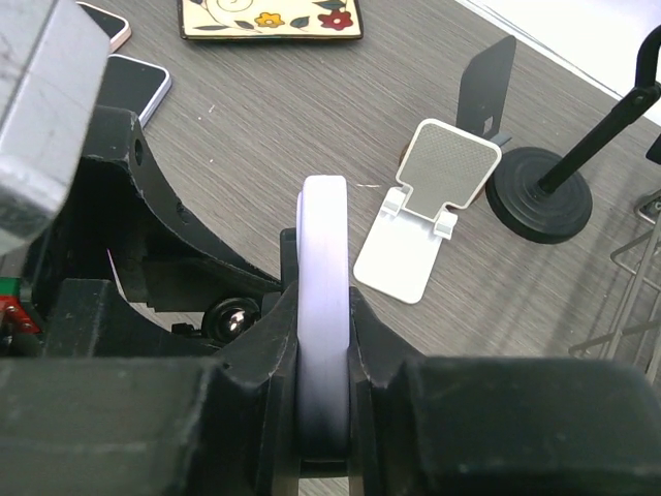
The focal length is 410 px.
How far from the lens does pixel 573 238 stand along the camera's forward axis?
0.41 m

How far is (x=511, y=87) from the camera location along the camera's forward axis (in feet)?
1.62

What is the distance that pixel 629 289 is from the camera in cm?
38.2

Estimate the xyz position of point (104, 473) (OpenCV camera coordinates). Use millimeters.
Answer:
(-16, 16, 28)

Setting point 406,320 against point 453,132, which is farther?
point 406,320

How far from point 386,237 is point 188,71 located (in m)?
0.28

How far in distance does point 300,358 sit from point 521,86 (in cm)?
52.3

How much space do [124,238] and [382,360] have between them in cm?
9.9

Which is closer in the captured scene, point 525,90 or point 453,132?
point 453,132

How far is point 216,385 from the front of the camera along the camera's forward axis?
0.130ft

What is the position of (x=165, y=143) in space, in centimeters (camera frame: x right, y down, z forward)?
(-16.6, -10.4, 40.1)

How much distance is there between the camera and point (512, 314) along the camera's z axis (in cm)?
36.9

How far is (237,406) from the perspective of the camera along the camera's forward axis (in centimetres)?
4.5

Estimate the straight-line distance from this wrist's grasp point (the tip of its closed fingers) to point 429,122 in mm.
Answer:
194

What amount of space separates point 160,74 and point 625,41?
559 mm

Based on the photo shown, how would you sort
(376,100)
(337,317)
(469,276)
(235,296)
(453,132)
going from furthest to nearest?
(376,100) > (469,276) > (453,132) > (235,296) > (337,317)

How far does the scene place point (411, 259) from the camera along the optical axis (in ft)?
1.22

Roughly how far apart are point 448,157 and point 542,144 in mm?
223

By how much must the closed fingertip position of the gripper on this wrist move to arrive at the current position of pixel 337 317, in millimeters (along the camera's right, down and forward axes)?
(4, -2, -58)

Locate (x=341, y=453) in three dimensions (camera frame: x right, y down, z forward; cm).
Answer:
(0.2, 4.5, 8.9)

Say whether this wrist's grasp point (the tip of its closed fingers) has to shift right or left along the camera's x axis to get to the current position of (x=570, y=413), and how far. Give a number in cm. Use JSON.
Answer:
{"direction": "right", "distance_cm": 2.1}

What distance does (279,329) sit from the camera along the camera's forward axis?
0.10 m

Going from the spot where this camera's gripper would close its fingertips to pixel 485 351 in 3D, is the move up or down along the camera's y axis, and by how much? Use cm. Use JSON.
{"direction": "down", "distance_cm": 7.3}

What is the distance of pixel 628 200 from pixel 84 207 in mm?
517

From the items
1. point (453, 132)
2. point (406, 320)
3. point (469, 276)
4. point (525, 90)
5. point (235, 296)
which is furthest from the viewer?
point (525, 90)

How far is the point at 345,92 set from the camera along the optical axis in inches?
17.97

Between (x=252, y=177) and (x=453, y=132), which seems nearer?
(x=453, y=132)
